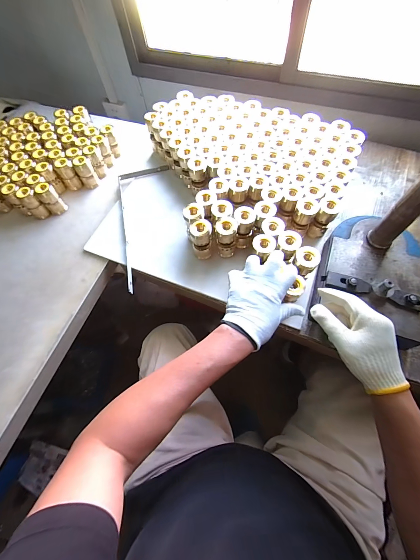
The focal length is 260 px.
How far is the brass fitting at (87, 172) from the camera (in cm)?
65.4
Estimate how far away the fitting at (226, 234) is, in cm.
52.9
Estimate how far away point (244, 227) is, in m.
0.518
